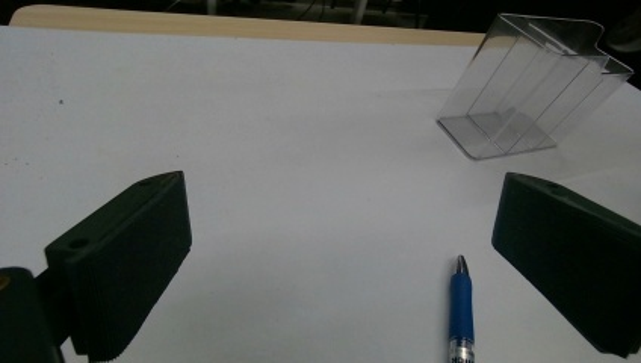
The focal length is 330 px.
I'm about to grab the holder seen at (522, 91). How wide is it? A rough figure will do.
roughly 16 centimetres

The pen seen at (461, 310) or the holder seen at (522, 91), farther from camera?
That's the holder.

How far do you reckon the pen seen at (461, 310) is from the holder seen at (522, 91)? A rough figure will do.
Roughly 17 centimetres in a straight line.

